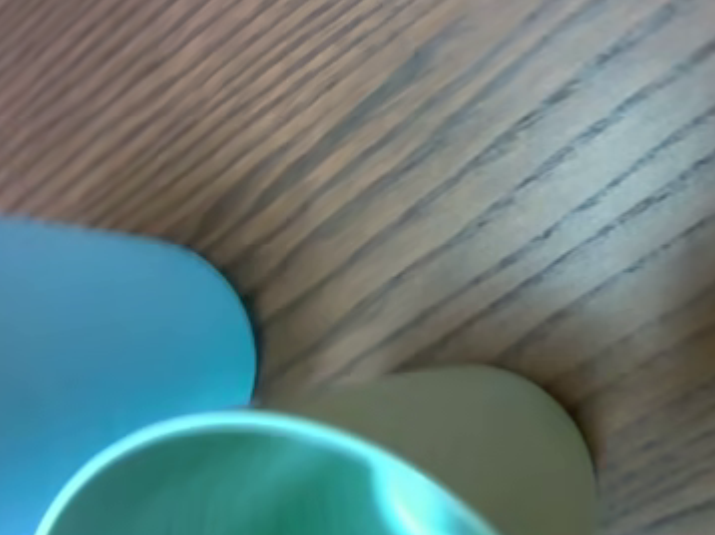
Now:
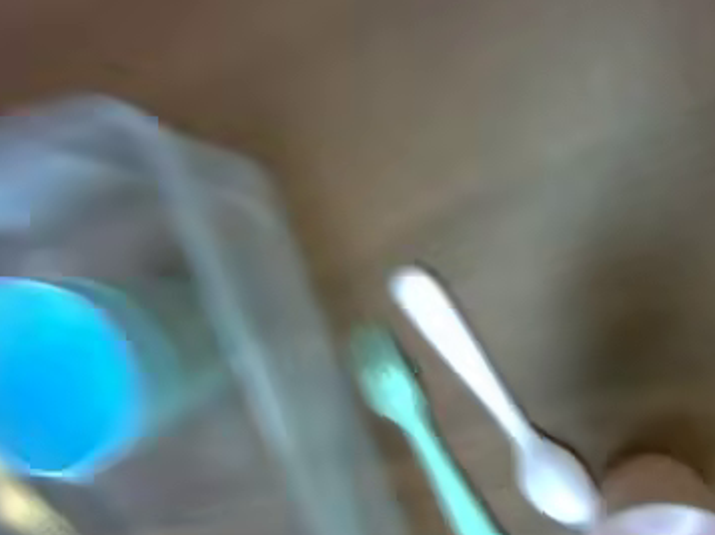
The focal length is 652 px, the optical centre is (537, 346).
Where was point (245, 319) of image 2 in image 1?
out of view
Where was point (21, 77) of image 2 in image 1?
out of view
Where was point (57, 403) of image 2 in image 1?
out of view
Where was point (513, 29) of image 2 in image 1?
[47, 24]
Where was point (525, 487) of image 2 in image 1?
out of view
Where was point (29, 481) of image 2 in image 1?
out of view
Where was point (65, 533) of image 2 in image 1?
out of view
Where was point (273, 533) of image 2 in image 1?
out of view
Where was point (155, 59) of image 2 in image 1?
out of view
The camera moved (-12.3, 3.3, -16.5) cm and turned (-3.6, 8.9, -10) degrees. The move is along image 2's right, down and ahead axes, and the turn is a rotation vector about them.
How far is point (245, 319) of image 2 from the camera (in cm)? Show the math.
Match in image 1: out of view, so can't triangulate
Depth ≈ 25.0 cm
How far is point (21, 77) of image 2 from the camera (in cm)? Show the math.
Match in image 1: out of view, so can't triangulate
Depth ≈ 33.1 cm
